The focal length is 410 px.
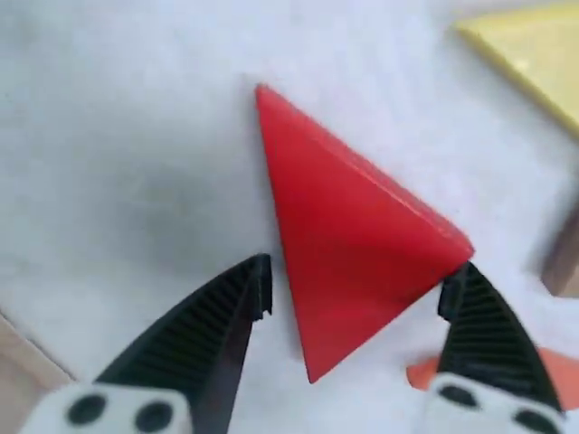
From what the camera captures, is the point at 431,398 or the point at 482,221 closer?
the point at 431,398

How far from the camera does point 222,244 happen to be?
0.364 feet

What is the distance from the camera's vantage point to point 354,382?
0.448ft

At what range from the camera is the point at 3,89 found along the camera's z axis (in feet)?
0.300

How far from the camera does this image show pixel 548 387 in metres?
0.079

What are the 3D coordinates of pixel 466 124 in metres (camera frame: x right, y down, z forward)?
(0.037, -0.021, 0.091)

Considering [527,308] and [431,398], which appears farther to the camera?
[527,308]

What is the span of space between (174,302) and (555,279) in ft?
0.353

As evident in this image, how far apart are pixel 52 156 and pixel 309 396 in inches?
4.26

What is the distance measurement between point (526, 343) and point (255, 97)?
3.12 inches

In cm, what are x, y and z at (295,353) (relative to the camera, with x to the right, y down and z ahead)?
(-0.2, 4.4, 13.1)

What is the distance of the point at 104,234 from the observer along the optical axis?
111mm

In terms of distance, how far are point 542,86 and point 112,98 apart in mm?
91

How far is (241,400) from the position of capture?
145 millimetres

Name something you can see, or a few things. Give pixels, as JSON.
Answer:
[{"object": "red triangle", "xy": [349, 262]}]

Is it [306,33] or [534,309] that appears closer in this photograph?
[306,33]

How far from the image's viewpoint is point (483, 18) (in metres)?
0.080

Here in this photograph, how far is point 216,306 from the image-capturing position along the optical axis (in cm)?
10.1
